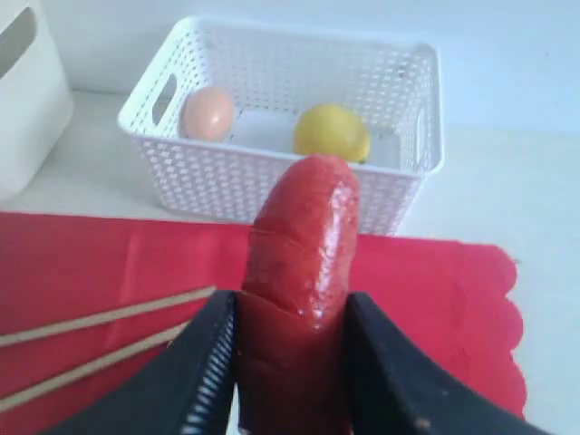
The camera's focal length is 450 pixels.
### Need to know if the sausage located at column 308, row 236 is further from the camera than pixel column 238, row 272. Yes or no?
No

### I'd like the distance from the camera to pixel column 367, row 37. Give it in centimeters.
36.1 cm

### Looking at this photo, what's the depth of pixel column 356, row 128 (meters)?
0.352 m

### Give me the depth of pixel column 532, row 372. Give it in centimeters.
28.8 cm

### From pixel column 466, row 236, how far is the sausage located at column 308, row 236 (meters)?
0.287 m

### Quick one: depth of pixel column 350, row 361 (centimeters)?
8.2 cm

